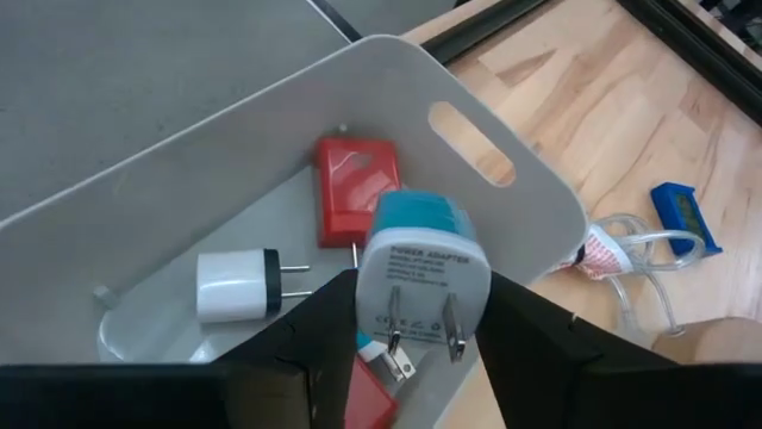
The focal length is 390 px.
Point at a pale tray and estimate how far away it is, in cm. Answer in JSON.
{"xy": [500, 132], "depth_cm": 19.8}
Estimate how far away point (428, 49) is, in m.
0.31
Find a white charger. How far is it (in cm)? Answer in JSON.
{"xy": [236, 286], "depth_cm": 17.0}
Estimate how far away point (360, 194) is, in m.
0.21
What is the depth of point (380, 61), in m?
0.20
